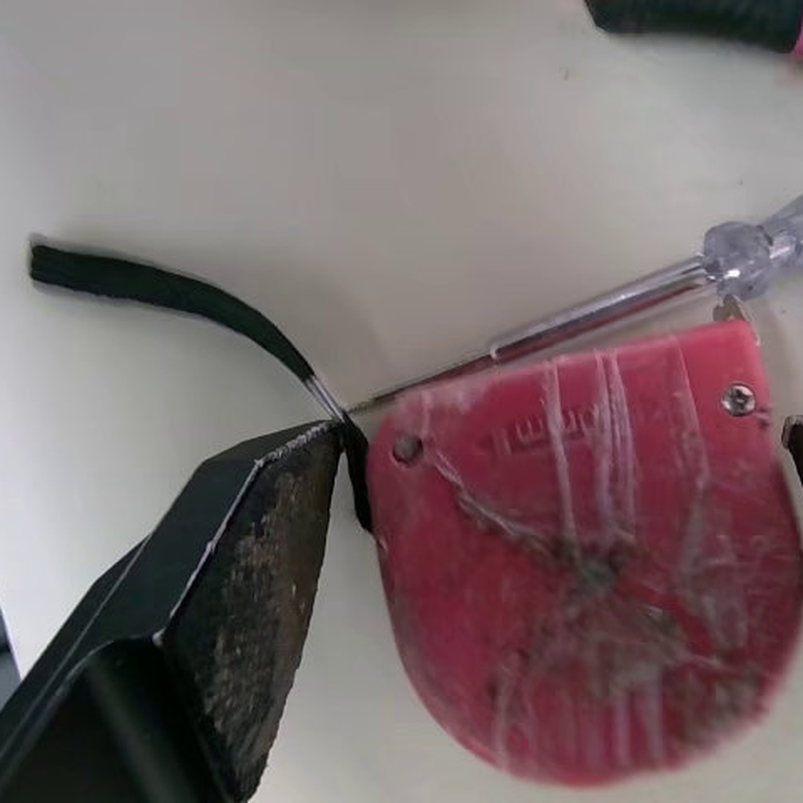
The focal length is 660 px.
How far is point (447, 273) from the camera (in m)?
0.107
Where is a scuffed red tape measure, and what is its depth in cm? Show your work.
Position in the image: (593, 556)
Edge pixels: (548, 362), (637, 770)
Span in pixels = sqrt((637 - 548)^2 + (770 - 362)^2) = 418 px
Real span ≈ 5.4 cm
Depth = focal length * real span / span in pixels = 660 * 5.4 / 418 = 8.5 cm
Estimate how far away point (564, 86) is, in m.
0.109
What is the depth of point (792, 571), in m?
0.086
